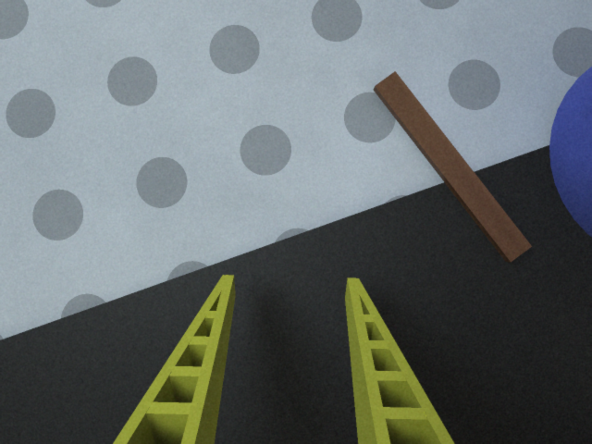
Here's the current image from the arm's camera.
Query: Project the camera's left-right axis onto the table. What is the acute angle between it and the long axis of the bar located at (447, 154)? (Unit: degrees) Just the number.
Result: 54
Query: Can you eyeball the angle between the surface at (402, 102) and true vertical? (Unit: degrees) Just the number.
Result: 90
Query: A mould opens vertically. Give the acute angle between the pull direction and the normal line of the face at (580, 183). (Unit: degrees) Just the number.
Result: 90
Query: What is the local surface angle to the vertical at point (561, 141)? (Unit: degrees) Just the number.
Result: 0
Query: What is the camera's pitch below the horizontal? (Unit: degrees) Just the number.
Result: 86
